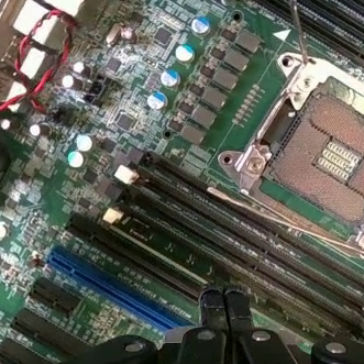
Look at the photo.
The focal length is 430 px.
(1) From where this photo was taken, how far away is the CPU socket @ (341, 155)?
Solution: 21.3 cm
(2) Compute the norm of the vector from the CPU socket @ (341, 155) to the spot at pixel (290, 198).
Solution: 3.3 cm
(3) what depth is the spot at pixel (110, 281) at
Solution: 22.5 cm
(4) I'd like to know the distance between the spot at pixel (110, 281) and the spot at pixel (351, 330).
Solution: 12.6 cm
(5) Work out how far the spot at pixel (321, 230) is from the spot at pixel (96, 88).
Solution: 13.2 cm
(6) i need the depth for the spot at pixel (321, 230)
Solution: 21.8 cm
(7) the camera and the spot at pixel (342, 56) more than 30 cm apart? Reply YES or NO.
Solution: NO
